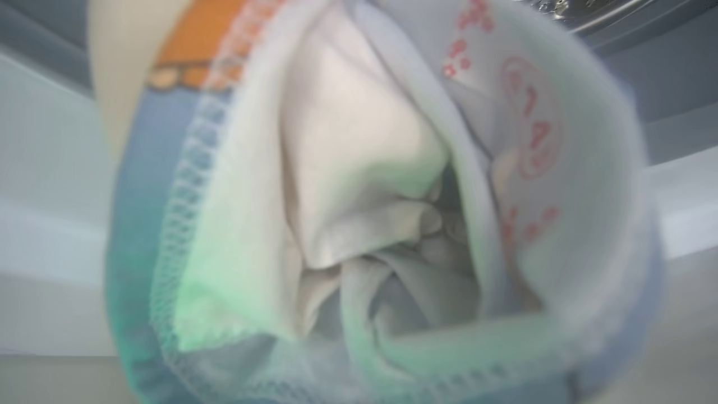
1. Say which is more distant from the camera: the point at [47, 192] or the point at [83, 247].
point at [83, 247]
2. Depth to the point at [111, 367], please. Answer in centimetres. Number only.
27.5
3. Depth reading at the point at [73, 232] in centimetres? Number only.
11.3
